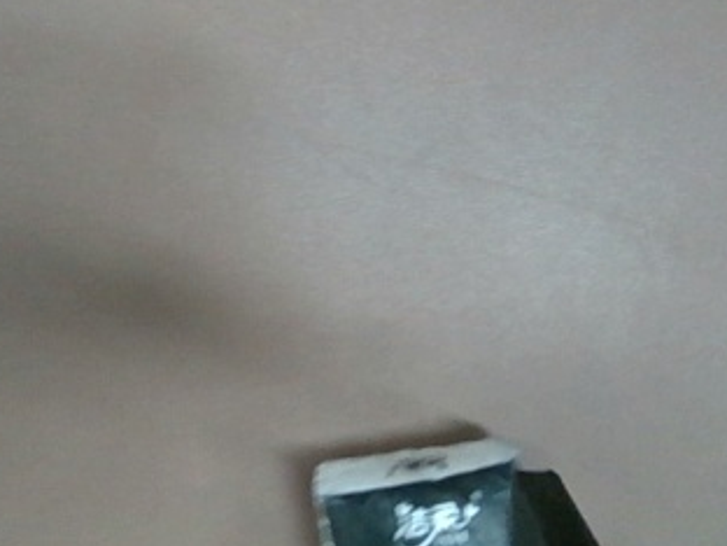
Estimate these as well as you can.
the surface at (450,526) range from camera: 242 millimetres
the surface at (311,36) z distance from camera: 240 millimetres
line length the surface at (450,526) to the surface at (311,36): 133 millimetres
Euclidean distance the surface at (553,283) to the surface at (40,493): 154 millimetres
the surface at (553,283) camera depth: 264 millimetres
